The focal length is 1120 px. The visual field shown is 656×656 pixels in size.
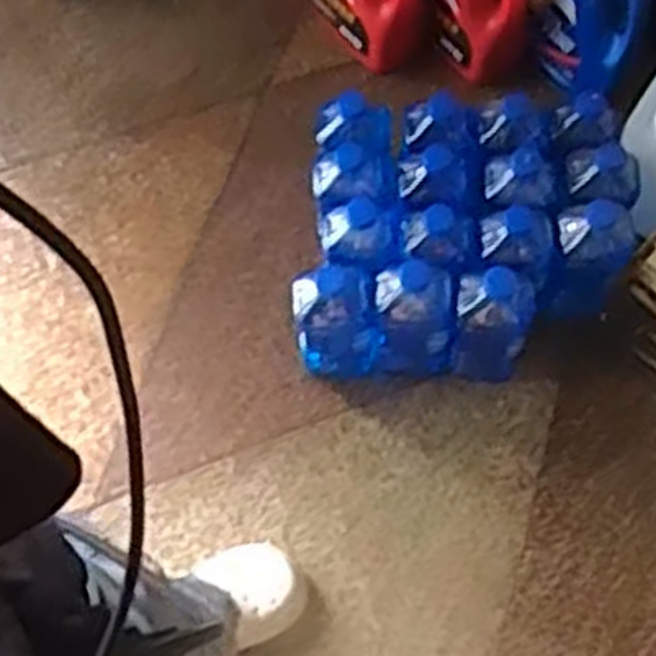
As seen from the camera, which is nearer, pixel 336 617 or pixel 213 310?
pixel 336 617

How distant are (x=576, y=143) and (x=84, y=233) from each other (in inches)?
29.69

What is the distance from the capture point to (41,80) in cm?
184.0

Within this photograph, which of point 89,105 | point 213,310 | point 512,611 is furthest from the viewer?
point 89,105

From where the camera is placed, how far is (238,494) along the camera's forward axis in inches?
61.64

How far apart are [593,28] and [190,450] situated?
86.6 cm

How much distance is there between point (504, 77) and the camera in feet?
6.036

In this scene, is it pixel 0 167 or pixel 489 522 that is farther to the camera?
pixel 0 167

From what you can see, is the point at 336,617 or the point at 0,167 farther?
the point at 0,167

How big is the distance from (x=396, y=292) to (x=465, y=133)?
26.0 centimetres

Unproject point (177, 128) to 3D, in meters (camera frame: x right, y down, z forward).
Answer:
(-0.247, -0.328, 1.830)

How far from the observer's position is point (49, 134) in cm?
179.7

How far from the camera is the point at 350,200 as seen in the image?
4.817 ft

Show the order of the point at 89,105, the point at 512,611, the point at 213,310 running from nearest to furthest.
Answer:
1. the point at 512,611
2. the point at 213,310
3. the point at 89,105

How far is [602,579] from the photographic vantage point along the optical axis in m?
1.505

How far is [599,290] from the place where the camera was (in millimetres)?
1538

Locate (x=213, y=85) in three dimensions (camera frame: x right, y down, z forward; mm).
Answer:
(-197, -416, 1903)

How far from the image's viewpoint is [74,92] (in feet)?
6.034

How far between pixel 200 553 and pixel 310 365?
0.931ft

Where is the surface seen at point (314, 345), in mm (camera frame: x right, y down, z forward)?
(-17, 23, 1505)

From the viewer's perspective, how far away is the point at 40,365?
1642 mm

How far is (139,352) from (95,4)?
2.210ft

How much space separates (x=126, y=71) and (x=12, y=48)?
187 mm
